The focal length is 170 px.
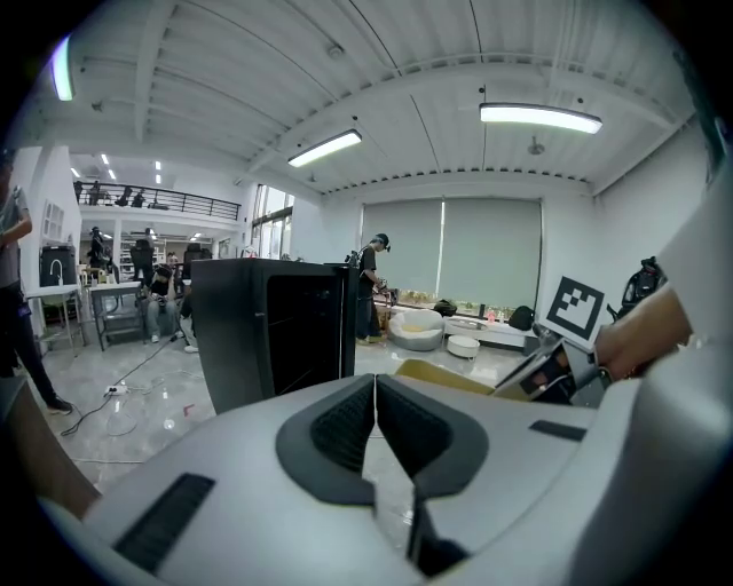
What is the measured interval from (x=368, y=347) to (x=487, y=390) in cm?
228.9

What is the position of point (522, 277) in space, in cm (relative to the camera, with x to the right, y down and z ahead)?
(255.1, -24.6, 233.6)

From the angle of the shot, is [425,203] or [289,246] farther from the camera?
[289,246]

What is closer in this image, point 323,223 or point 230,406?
point 230,406

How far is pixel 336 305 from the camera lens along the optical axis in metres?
0.630

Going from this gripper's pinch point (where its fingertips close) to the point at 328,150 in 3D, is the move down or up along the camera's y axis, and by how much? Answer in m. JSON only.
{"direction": "up", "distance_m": 1.828}

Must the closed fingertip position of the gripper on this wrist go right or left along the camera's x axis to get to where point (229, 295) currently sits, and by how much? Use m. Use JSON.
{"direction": "left", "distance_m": 0.312}

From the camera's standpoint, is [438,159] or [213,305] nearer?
[213,305]

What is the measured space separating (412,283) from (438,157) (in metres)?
2.231

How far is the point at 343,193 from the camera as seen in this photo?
366.4cm

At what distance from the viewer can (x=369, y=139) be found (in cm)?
192.5

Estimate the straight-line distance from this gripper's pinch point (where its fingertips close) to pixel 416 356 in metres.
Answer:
2.300

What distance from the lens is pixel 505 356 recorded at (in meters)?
2.118

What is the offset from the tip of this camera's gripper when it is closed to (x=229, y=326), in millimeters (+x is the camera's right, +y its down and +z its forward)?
(-327, 25, 216)

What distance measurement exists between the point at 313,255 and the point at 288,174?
1975 mm

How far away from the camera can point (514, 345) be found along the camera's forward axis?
223.6 cm

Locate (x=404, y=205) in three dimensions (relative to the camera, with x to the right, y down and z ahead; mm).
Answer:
(707, -1775, 3277)

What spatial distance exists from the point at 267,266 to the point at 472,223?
332.1cm

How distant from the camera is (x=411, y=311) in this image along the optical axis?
114.47 inches

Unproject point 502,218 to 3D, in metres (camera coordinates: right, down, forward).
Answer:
(2.272, -1.282, 2.420)

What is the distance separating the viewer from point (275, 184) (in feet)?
9.315

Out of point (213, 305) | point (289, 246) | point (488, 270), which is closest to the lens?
point (213, 305)

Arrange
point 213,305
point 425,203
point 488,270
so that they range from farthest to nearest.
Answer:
point 425,203
point 488,270
point 213,305

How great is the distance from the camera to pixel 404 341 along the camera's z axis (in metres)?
2.388

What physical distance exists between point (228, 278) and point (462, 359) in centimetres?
252.8

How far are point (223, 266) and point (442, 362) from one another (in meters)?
2.319

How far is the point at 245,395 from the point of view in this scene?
13.40 inches
